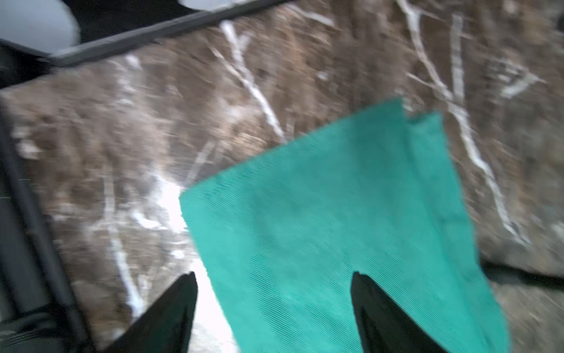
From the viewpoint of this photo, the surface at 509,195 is 20.5 centimeters away.
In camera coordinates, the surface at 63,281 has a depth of 16.9 centimeters.
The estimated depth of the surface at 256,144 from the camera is 18.0 centimeters.
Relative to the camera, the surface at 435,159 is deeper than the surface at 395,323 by 12.6 centimeters.
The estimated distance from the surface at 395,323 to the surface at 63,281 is 25.0 centimeters.
